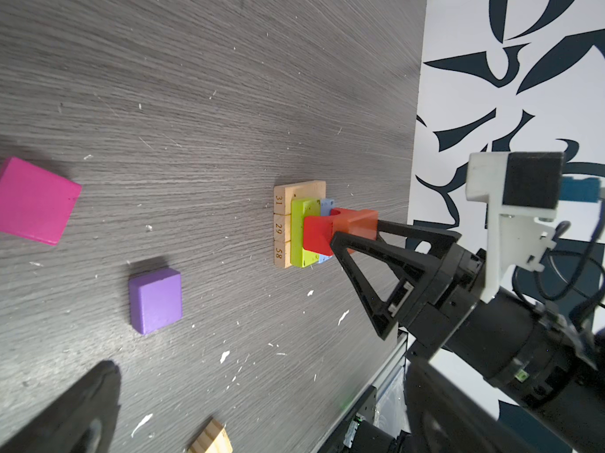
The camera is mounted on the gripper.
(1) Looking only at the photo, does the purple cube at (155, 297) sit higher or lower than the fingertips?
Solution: Higher.
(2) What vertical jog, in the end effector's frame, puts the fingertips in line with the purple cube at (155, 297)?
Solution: Down 39 millimetres.
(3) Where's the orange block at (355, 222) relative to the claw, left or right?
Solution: Right.
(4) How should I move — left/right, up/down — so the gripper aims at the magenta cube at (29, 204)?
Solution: Left 100 millimetres, up 31 millimetres.
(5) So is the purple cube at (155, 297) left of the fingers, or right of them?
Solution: Left.
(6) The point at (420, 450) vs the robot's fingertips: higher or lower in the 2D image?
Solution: Lower.
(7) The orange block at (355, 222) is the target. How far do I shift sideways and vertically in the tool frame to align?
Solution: Right 85 millimetres, down 34 millimetres.
